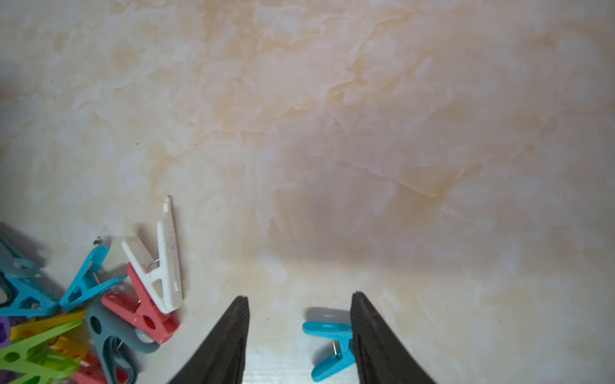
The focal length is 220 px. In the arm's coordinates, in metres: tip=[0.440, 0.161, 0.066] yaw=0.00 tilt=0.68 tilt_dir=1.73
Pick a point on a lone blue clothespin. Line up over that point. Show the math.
Lone blue clothespin: at (344, 349)
Where the gripper would land: (313, 283)
Error right in the image ≈ 0.020 m
Error up in the image ≈ -0.034 m
Image right, in the arm's axes = (cos(yaw), sin(yaw)) = (cos(0.00), sin(0.00)) = (1.000, 0.000)
Image up, in the arm's axes = (-sin(yaw), cos(yaw)) = (0.000, 1.000)
Move = error right × image right + error up × image up = 0.020 × (1.000, 0.000) + (-0.034) × (0.000, 1.000) = (0.020, -0.034) m
Target = tip + move = (0.440, 0.161) + (0.020, -0.034) = (0.460, 0.127) m
Distance to move = √(0.020² + (-0.034)²) = 0.039 m
Lined up to begin with (within 0.02 m)? 0.039 ≥ 0.02, so no
